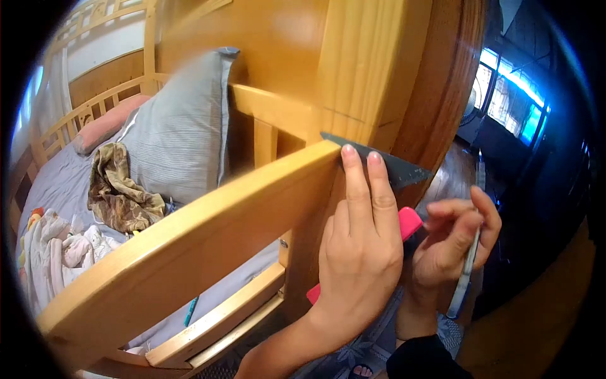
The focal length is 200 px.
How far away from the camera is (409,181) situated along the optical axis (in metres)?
0.14

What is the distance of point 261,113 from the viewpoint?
34.6 cm

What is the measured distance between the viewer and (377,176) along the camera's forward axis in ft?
0.49

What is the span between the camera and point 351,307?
136 millimetres

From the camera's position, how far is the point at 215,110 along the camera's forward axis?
0.37 metres

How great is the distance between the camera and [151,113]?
1.442ft

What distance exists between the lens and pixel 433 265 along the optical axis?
14.1cm
